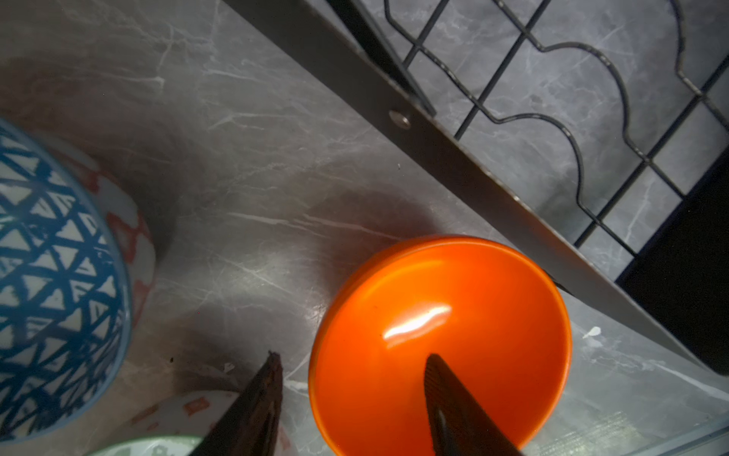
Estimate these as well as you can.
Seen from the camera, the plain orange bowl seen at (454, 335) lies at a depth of 5 in.
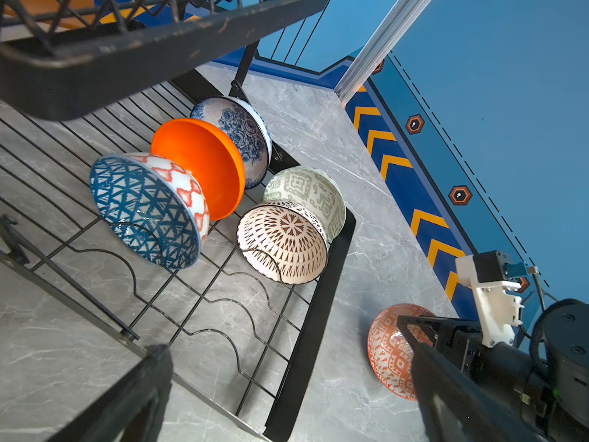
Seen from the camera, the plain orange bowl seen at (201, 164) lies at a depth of 12 in.
